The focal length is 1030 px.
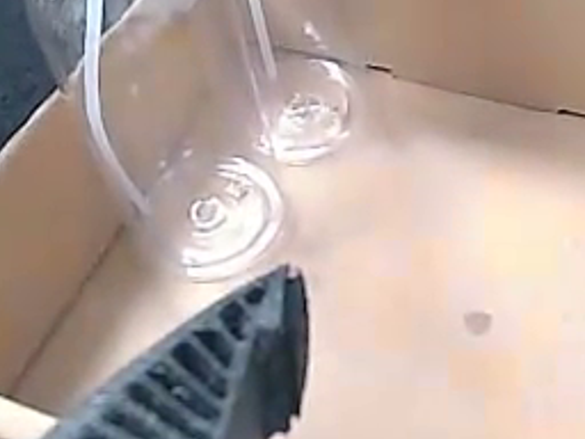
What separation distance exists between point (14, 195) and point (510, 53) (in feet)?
0.408

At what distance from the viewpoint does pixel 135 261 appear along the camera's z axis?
0.267m

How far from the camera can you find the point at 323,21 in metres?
0.249

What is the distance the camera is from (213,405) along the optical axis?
10.8cm

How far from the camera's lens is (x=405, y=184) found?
0.264 metres

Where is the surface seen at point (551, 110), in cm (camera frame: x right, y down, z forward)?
(6.9, -2.9, 26.9)

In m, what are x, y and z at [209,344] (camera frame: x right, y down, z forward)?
(-0.009, 0.014, 0.119)

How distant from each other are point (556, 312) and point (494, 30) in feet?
0.237

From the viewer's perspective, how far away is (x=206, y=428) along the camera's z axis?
10.5 cm

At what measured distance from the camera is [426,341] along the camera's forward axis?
9.42 inches

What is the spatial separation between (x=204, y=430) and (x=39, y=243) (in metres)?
0.152

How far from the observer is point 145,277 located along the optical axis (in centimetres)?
26.4

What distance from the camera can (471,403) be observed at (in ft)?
0.753

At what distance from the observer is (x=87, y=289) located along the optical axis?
0.868 ft

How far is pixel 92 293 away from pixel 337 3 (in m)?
0.093

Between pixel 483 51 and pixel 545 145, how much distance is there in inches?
1.15

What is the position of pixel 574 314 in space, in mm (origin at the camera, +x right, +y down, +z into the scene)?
(65, 22, 236)
